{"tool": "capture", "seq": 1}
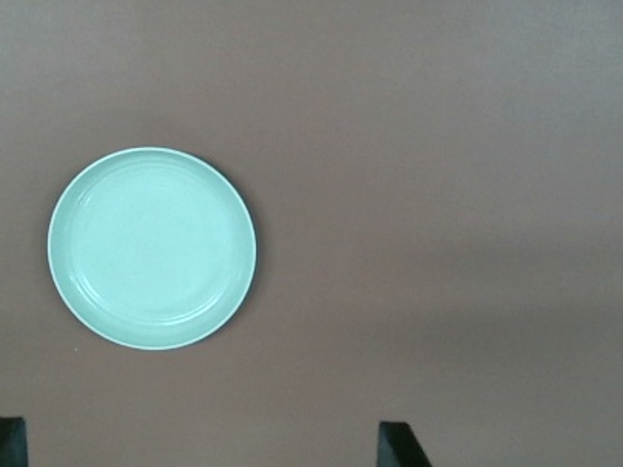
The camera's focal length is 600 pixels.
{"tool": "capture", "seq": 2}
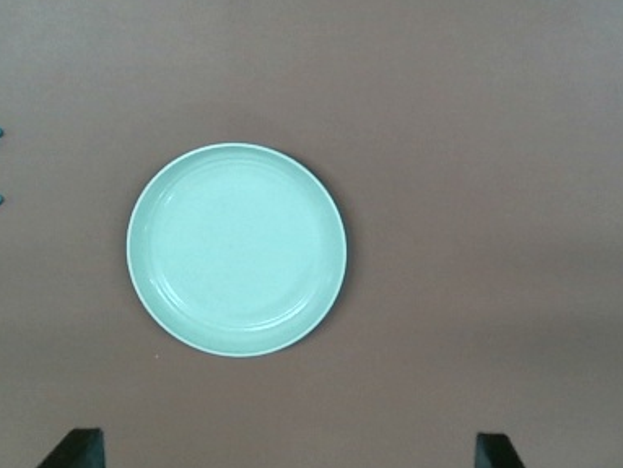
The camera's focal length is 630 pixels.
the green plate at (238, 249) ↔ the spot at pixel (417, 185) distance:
0.177 meters
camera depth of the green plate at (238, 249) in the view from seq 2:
0.594 meters
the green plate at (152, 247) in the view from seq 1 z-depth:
0.577 meters
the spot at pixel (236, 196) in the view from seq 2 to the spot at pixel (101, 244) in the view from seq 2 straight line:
0.139 meters
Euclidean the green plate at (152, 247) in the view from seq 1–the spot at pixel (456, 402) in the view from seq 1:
0.357 meters
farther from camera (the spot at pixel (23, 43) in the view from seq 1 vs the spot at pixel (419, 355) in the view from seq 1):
the spot at pixel (419, 355) in the view from seq 1
